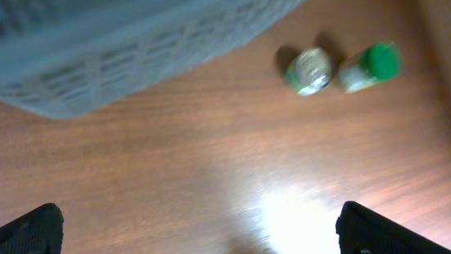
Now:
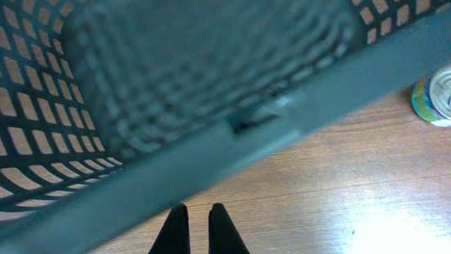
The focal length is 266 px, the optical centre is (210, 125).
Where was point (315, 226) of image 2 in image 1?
[222, 173]
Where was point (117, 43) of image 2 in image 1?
out of view
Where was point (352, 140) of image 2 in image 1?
[246, 104]
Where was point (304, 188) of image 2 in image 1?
[212, 142]
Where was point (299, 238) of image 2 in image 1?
[210, 183]
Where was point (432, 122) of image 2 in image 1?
[298, 92]
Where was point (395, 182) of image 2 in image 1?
[277, 136]
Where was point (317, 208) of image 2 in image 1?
[223, 158]
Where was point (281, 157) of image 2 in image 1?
[193, 117]
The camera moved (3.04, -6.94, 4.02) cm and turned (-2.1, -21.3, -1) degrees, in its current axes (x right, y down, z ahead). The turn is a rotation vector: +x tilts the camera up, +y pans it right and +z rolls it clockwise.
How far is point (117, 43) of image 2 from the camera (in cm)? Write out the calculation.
Match in image 1: out of view, so can't triangulate
Estimated depth ≈ 34.8 cm
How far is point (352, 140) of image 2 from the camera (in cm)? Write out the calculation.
Match in image 1: (246, 104)
Lens distortion: small
Corrected for the turn = (246, 104) rotated by (2.1, 21.3, 1) degrees = (358, 92)
Shift in y = 92 − 140 = -48 px
Pixels from centre = 92 − 125 = -33 px
Depth = (focal length × move down − pixels from centre × move ahead) / shift = (266 × (-6.94) − (-33) × 4.02) / (-48) = (-1846.04 − (-132.66)) / (-48) = -1713.38 / (-48) = 35.7 cm
